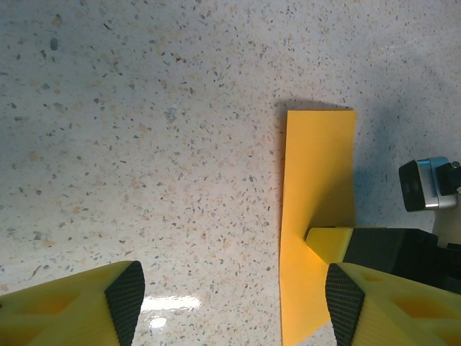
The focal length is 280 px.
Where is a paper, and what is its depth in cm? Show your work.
Position in the image: (318, 182)
Edges: (312, 332), (323, 111)
Size in pixels = √((323 − 312)² + (332 − 111)²) = 221 px
Actual size ≈ 20.1 cm
Distance = focal length × actual size ÷ size in pixels = 280 × 20.1 ÷ 221 = 25.5 cm
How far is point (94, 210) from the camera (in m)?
0.145
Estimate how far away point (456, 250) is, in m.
0.180
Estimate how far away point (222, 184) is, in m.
0.188
